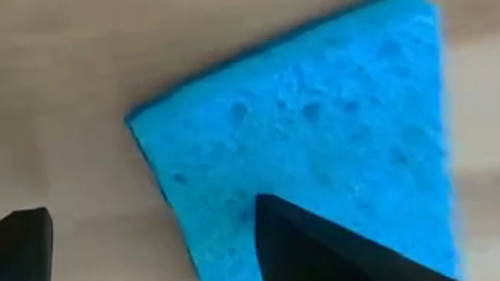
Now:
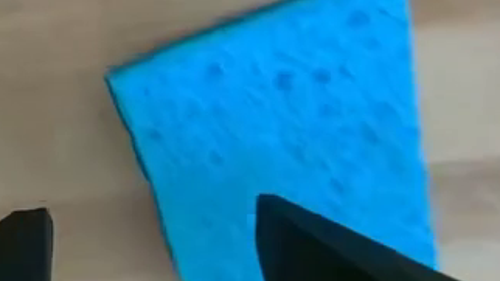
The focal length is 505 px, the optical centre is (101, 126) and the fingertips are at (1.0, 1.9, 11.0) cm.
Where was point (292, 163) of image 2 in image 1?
[318, 188]
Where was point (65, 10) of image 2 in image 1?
[104, 30]
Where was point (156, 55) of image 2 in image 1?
[175, 93]
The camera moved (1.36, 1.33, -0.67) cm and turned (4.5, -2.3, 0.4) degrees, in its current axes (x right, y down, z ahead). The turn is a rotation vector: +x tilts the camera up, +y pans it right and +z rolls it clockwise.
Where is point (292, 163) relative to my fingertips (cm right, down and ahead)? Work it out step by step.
Same point in image 1: (318, 188)
Lens distortion: small
Without the rotation = (318, 188) rotated by (-4.5, 2.3, -0.4) degrees = (346, 229)
Disparity in y = 229 - 163 = 66 px
Pixels from centre = 229 - 126 = 103 px
Depth = (focal length * move down - pixels from centre * move ahead) / disparity = (505 * 1.33 - 103 * (-0.67)) / 66 = (671.65 - (-69.01)) / 66 = 740.66 / 66 = 11.2 cm
Right of the camera = (x - centre x) * depth / focal length = (292 - 101) * 11.2 / 505 = 4.2 cm
Down from the camera = (y - centre y) * depth / focal length = (163 - 126) * 11.2 / 505 = 0.8 cm
From the fingertips = (right, down, depth) - fingertips = (4.2, 0.8, 11.2) - (1.0, 1.9, 11.0) = (3.2, -1.1, 0.2) cm
Would the fingertips close on that exact spot? maybe
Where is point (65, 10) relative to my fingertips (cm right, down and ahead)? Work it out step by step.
Same point in image 1: (104, 30)
Lens distortion: small
Without the rotation = (104, 30) rotated by (-4.5, 2.3, -0.4) degrees = (124, 70)
Disparity in y = 70 - 10 = 60 px
Pixels from centre = 70 - 126 = -56 px
Depth = (focal length * move down - pixels from centre * move ahead) / disparity = (505 * 1.33 - (-56) * (-0.67)) / 60 = (671.65 - 37.52) / 60 = 634.13 / 60 = 10.6 cm
Right of the camera = (x - centre x) * depth / focal length = (65 - 101) * 10.6 / 505 = -0.8 cm
Down from the camera = (y - centre y) * depth / focal length = (10 - 126) * 10.6 / 505 = -2.4 cm
From the fingertips = (right, down, depth) - fingertips = (-0.8, -2.4, 10.6) - (1.0, 1.9, 11.0) = (-1.8, -4.3, -0.4) cm
Would the fingertips close on that exact spot? no
